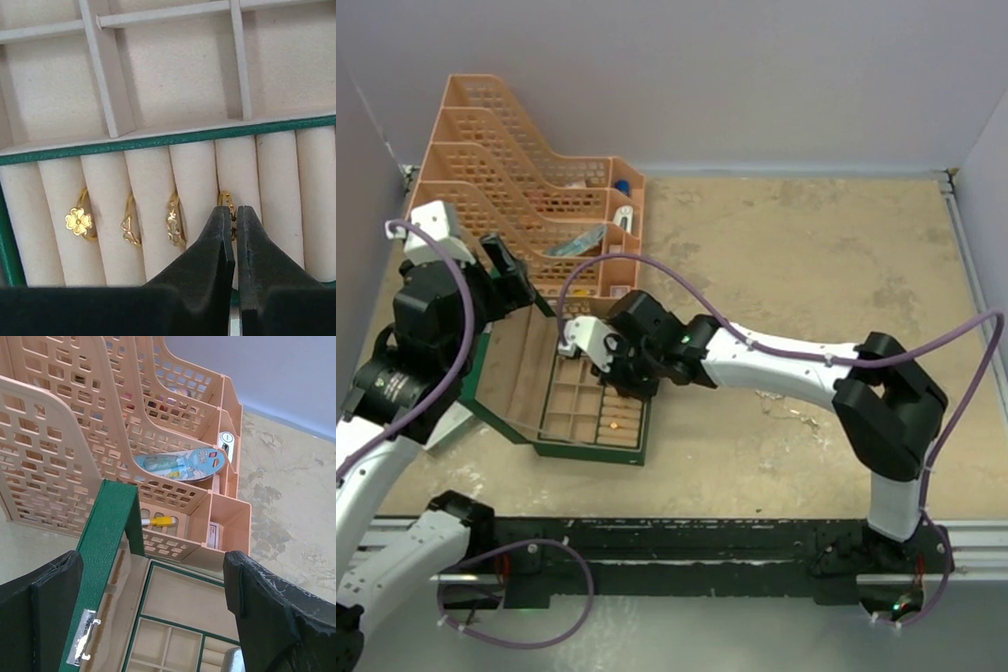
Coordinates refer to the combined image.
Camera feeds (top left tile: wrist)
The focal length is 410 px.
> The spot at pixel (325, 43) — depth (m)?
Roughly 0.148 m from the viewpoint.
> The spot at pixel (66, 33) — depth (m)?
Roughly 0.154 m from the viewpoint.
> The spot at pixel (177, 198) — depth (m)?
Roughly 0.156 m from the viewpoint.
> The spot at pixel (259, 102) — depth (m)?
Roughly 0.155 m from the viewpoint.
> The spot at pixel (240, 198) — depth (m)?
Roughly 0.151 m from the viewpoint.
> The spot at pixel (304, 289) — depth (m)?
Roughly 0.032 m from the viewpoint.
